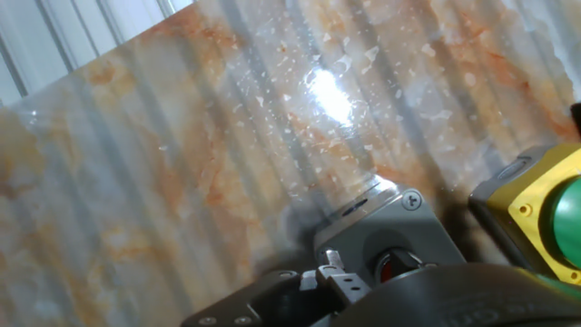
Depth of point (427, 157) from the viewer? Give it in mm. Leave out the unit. 325
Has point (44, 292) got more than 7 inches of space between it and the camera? Yes
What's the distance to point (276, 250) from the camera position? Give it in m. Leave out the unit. 0.333
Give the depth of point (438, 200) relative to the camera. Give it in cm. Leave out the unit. 32.6
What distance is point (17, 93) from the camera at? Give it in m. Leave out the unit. 0.339
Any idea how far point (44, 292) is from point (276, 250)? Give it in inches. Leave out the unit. 7.7
